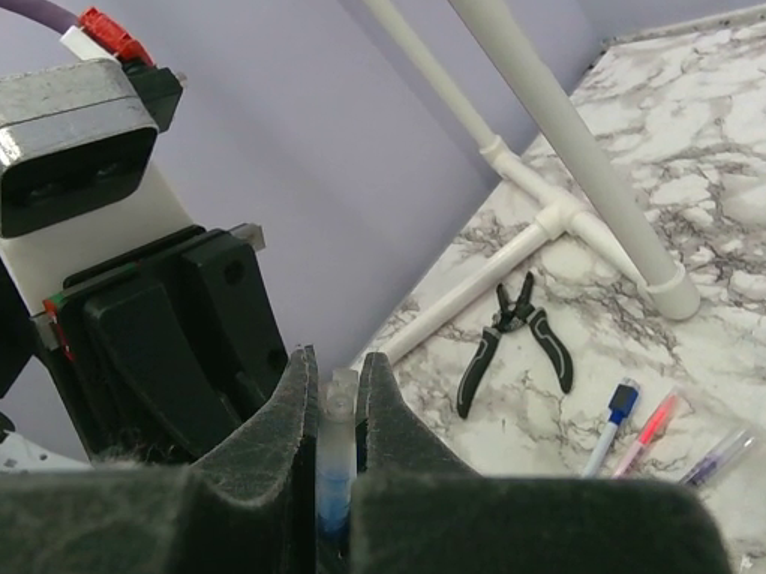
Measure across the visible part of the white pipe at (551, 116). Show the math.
Physical size ≈ 2.2 cm
Opposite edges: (539, 125), (570, 104)
Size in the image = √((570 - 539)² + (125 - 104)²) = 37 px
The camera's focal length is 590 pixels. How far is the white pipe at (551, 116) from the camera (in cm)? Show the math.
Distance = focal length · physical size / size in the image = 590 · 2.2 / 37 = 35.1 cm
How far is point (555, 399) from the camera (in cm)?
51.4
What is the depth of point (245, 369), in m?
0.19
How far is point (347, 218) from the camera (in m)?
0.76
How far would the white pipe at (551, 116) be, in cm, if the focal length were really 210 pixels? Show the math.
Distance = focal length · physical size / size in the image = 210 · 2.2 / 37 = 12.5 cm
